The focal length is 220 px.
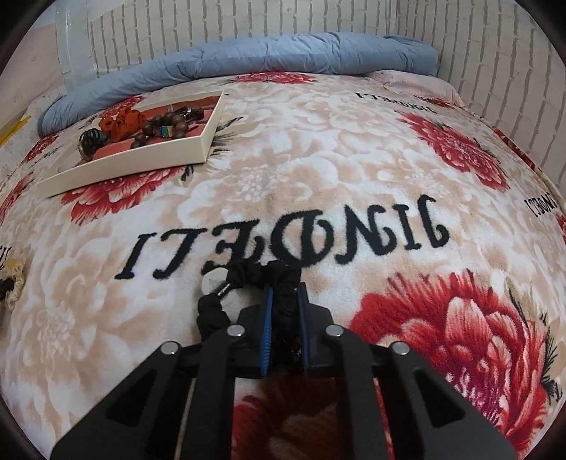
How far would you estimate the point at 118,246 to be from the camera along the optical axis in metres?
0.152

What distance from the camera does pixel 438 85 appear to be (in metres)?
0.567

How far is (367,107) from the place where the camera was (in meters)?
0.378

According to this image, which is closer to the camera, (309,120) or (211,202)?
(211,202)

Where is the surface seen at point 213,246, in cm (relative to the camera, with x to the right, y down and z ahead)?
(-5.1, 1.1, 15.3)

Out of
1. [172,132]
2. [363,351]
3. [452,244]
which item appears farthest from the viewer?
[172,132]

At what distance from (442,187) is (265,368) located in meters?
0.261

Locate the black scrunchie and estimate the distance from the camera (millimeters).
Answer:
(262, 274), 127 millimeters

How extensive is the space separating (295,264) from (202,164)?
0.170 m

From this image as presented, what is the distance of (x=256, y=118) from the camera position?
0.315m

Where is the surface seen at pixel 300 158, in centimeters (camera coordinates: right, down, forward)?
(1.8, -8.0, 22.6)

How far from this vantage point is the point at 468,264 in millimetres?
134

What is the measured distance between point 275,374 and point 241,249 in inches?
3.40

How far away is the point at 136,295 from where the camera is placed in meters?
0.123

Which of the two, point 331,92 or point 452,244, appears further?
point 331,92

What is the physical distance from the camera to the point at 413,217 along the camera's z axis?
171 millimetres

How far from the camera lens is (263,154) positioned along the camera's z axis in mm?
237

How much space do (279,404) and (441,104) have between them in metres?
0.959

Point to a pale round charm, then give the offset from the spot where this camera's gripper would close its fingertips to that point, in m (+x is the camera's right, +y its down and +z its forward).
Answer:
(214, 285), offset (-0.044, -0.003, -0.001)
